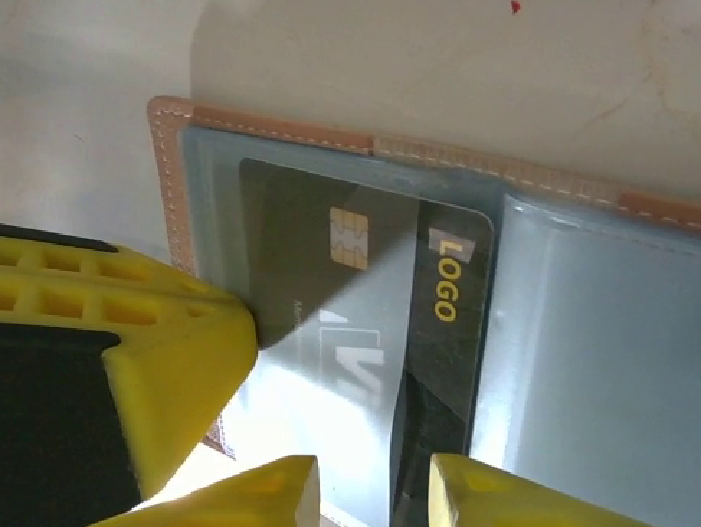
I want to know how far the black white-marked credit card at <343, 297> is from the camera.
11.8 cm
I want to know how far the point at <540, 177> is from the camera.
9.0 cm
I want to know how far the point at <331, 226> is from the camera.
11.4 cm
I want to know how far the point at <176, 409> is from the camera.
10.9 cm
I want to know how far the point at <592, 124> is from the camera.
8.3 cm
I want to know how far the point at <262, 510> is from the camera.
7.1 cm
